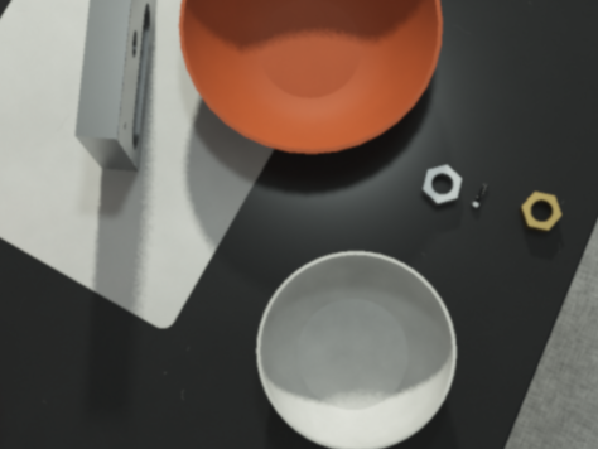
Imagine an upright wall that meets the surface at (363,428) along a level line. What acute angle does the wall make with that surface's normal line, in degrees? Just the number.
54
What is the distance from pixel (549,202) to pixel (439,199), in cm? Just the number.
8
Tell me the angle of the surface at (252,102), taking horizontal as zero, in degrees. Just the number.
42
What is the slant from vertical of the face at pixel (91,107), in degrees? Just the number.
90
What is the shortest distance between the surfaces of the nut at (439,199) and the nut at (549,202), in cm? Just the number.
5
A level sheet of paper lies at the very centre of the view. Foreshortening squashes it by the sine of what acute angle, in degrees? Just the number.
81
